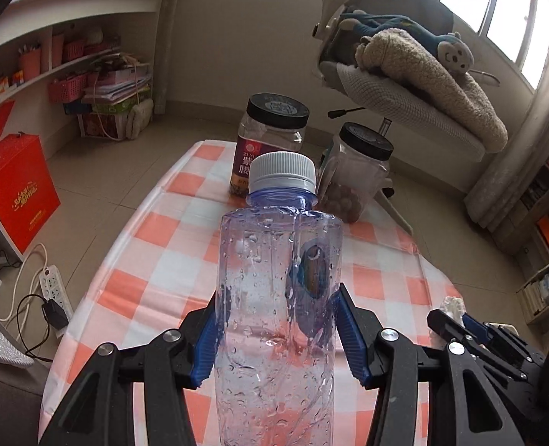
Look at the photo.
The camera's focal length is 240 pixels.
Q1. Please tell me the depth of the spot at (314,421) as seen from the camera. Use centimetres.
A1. 8.1 cm

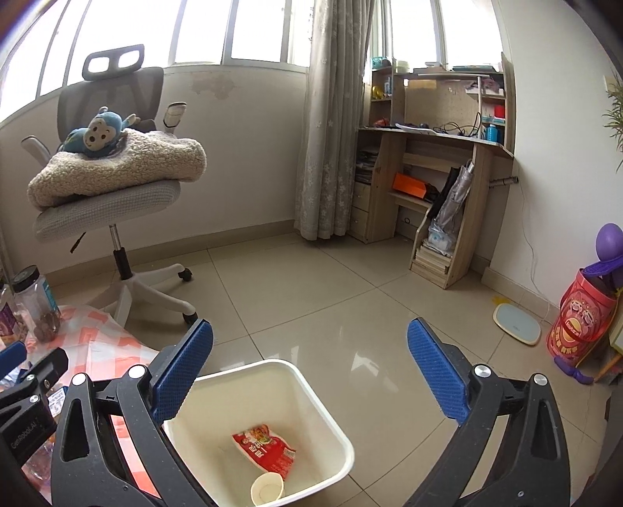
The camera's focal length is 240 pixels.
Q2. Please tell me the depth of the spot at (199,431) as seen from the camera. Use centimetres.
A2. 31.7 cm

